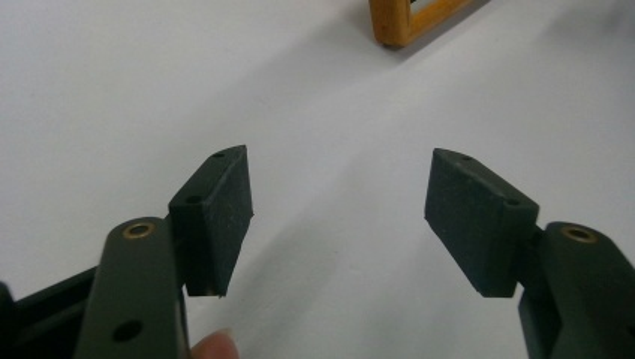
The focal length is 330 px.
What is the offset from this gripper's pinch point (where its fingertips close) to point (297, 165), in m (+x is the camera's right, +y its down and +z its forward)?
(-0.015, -0.002, 0.049)

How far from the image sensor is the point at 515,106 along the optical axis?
0.610 feet

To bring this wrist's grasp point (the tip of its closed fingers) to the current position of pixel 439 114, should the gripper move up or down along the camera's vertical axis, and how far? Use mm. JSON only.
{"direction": "up", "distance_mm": 32}

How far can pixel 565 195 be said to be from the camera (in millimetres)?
157

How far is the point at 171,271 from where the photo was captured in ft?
0.20

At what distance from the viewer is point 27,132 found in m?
0.16

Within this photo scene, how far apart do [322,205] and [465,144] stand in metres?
0.08

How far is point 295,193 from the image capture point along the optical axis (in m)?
0.15

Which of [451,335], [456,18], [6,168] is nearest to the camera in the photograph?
[451,335]

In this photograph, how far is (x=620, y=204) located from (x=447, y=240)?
0.400 feet

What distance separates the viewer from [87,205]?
0.459ft

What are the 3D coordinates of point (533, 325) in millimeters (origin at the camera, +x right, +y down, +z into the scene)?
(44, 30, 65)

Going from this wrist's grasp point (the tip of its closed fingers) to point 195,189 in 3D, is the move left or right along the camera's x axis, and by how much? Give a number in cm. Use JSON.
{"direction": "left", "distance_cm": 3.4}

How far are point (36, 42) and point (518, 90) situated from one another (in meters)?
0.29

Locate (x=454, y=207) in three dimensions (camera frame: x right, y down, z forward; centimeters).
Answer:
(3.9, 0.8, 9.3)

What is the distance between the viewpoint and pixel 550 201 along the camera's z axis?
15.5 cm

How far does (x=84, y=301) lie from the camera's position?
6.5 cm

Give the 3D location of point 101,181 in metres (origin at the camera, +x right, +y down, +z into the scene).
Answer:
(-0.098, 0.001, 0.146)

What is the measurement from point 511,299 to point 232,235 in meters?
0.11

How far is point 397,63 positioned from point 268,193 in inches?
4.61

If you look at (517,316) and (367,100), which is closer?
(517,316)

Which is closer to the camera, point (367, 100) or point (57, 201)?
point (57, 201)

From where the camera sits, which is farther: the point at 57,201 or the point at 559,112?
the point at 559,112

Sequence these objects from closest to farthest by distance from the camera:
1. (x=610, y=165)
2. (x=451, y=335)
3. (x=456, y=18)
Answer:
(x=451, y=335) < (x=610, y=165) < (x=456, y=18)

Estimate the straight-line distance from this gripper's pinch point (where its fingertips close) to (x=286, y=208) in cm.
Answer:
4.5

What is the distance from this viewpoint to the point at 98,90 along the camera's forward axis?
0.568ft
